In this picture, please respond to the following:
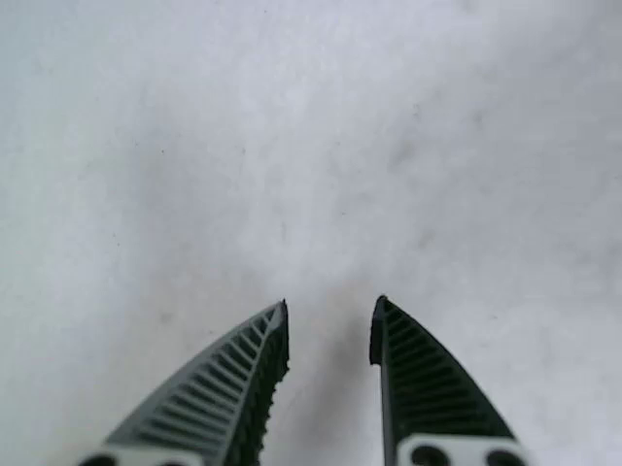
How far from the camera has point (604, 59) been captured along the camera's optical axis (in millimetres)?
135

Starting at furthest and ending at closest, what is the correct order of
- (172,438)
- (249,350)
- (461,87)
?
(461,87)
(249,350)
(172,438)

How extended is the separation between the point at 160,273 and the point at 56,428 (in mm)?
69

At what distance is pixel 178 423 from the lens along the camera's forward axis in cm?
8.2

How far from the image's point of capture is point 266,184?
0.515 feet

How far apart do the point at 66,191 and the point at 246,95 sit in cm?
8.4

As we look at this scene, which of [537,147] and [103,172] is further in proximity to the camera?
[103,172]

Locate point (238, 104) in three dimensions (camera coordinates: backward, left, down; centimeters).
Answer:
(-16.6, 2.7, -4.8)

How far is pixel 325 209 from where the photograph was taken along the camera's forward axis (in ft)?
0.490

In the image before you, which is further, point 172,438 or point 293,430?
point 293,430

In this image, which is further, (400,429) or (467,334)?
(467,334)

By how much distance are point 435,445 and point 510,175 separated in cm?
9.3

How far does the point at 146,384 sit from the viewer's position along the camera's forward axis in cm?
15.5

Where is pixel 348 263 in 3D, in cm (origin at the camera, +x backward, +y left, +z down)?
(-14.4, -1.2, 1.0)

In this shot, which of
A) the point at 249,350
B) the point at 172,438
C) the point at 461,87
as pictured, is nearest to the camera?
the point at 172,438

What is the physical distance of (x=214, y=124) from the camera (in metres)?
0.167

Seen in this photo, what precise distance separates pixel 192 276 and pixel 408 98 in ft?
0.320

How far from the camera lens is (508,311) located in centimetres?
12.8

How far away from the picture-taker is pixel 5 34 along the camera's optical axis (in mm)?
209

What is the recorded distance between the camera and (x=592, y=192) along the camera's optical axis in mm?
128

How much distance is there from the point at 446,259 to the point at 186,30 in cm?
13.7

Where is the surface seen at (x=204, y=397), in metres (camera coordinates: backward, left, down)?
(-0.090, 0.022, 0.034)
